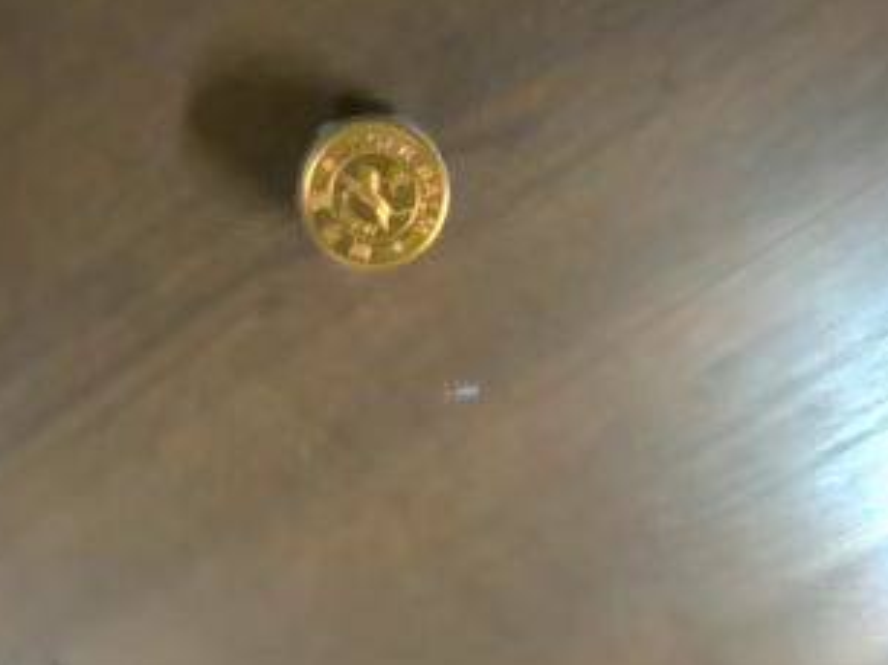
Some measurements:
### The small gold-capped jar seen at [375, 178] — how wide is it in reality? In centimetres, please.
Something like 3.9 centimetres.

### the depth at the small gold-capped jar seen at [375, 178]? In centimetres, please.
24.4 centimetres, roughly.

